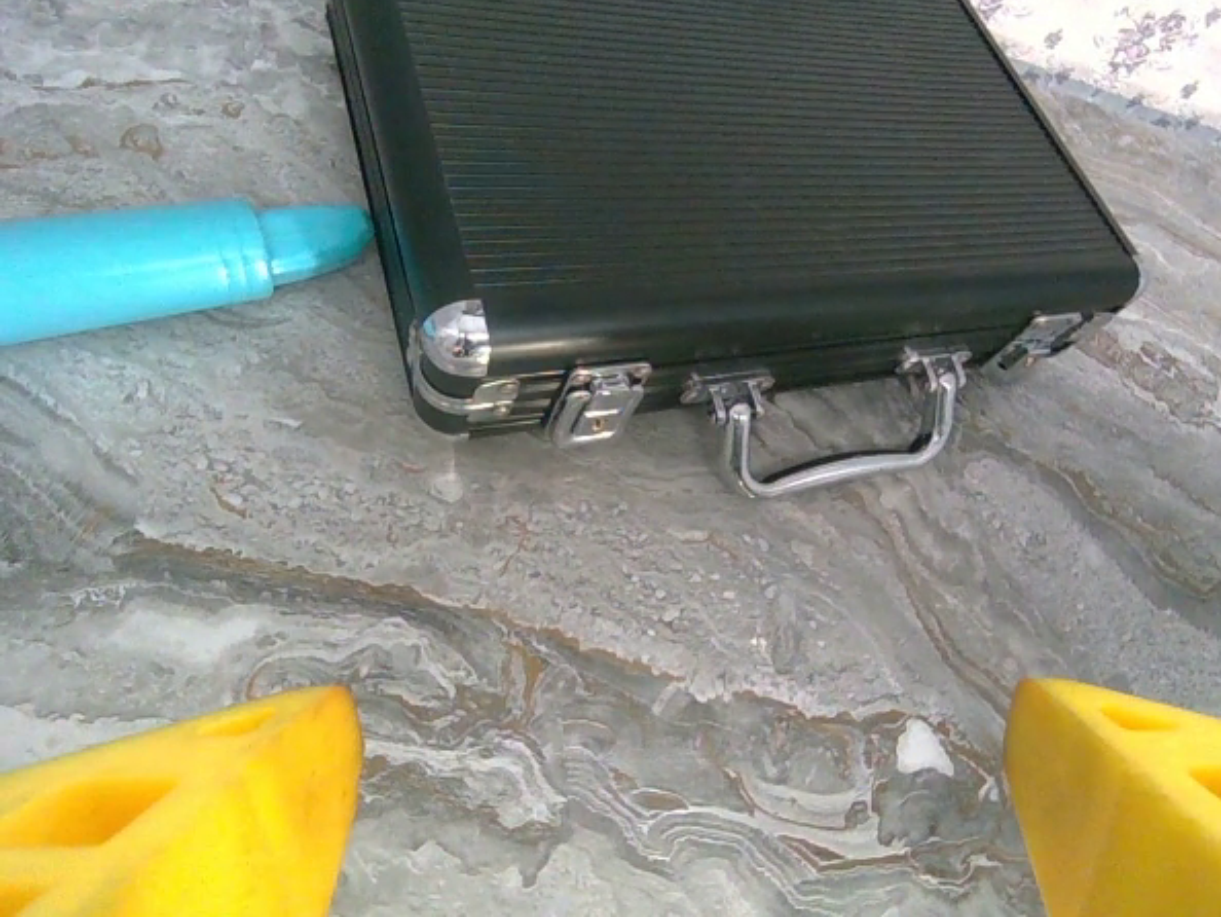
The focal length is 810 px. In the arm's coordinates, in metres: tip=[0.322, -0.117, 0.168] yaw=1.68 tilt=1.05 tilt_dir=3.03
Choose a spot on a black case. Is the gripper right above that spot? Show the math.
Black case: pixel (720, 136)
Where the gripper would land: (480, 839)
Gap right in the image ~ 0.045 m
Gap up in the image ~ 0.216 m
Image right, in the arm's axes = (cos(yaw), sin(yaw)) = (cos(1.68), sin(1.68)) = (-0.109, 0.994)
Image up, in the arm's axes = (-sin(yaw), cos(yaw)) = (-0.994, -0.109)
Move = gap right * image right + gap up * image up = 0.045 * (-0.109, 0.994) + 0.216 * (-0.994, -0.109) = (-0.220, 0.021) m
Target = tip + move = (0.322, -0.117) + (-0.220, 0.021) = (0.102, -0.096) m
Distance to move = sqrt((-0.220)**2 + 0.021**2) = 0.221 m
Lined up (within 0.02 m)? 0.221 >= 0.02, so no
